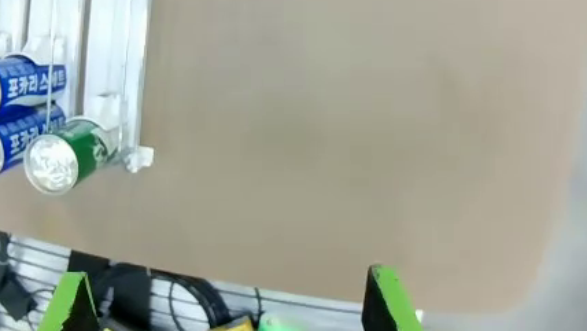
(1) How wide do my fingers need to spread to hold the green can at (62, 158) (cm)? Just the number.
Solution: 4.7
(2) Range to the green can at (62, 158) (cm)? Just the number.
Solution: 39.2
